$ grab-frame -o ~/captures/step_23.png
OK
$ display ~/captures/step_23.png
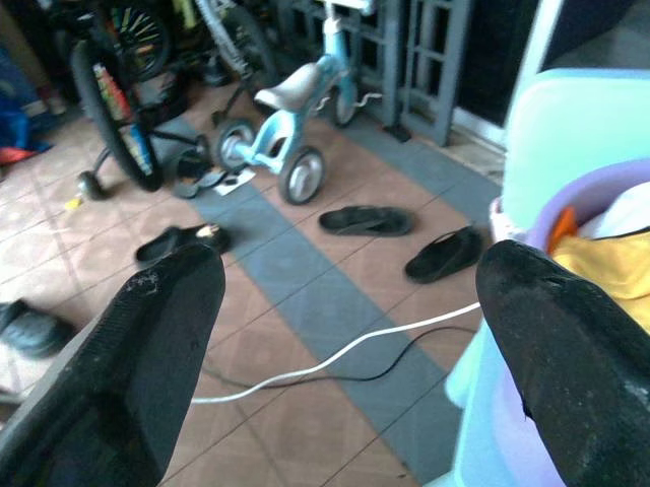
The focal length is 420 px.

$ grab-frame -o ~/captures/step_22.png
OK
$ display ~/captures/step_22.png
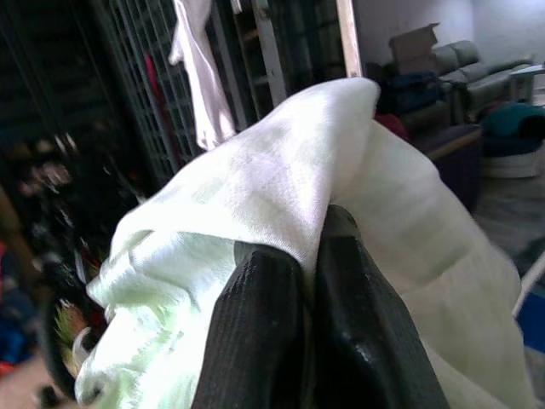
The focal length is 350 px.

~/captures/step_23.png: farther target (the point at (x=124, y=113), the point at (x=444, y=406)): The point at (x=124, y=113)
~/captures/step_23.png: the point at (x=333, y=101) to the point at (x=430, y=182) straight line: 41.0 cm
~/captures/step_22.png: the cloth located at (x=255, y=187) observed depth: 8.2 cm
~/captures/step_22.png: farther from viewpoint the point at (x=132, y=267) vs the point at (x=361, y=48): The point at (x=361, y=48)
